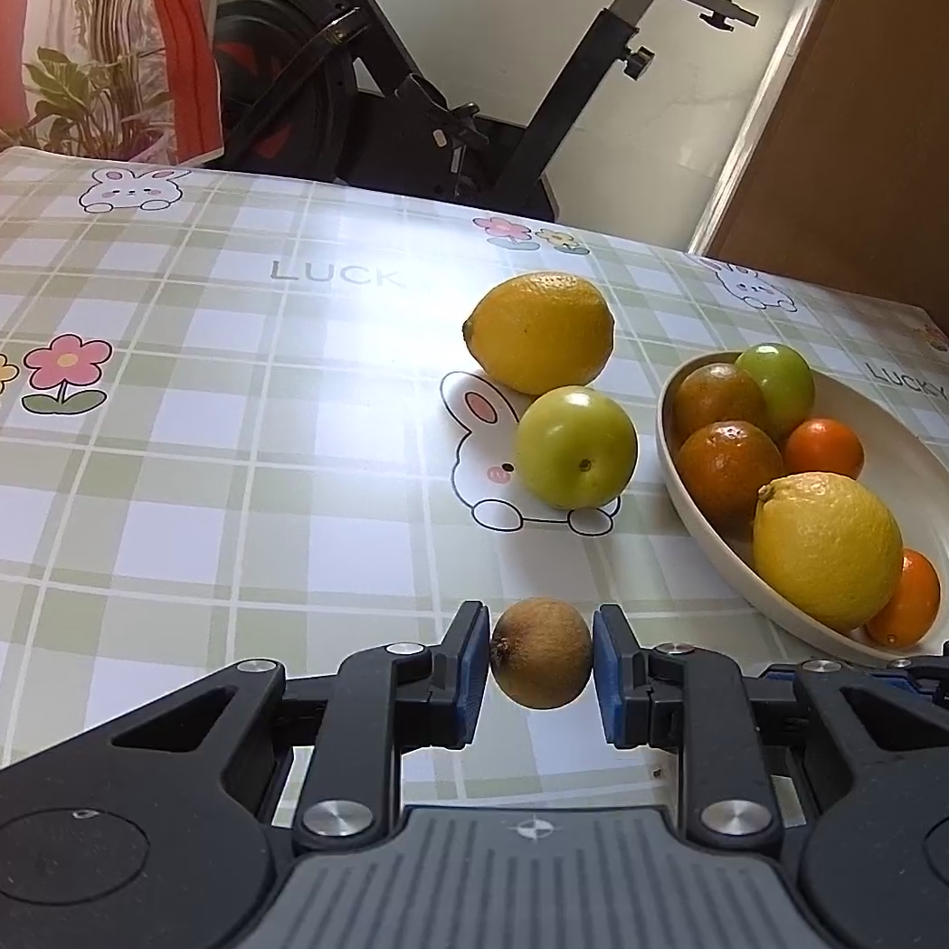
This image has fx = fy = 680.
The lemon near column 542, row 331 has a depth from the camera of 10.7 in.
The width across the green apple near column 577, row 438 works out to 1.7 in.
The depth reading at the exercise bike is 35.9 in.
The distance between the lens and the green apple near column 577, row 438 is 9.2 in.
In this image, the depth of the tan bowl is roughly 12.3 in.
